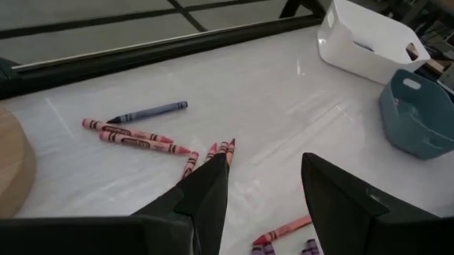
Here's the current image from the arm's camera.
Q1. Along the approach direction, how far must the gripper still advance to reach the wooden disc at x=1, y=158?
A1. 0.067m.

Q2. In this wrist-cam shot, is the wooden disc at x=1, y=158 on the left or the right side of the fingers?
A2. Left.

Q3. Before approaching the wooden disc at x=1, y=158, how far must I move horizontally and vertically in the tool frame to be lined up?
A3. 0.184m to the left / 0.034m down.

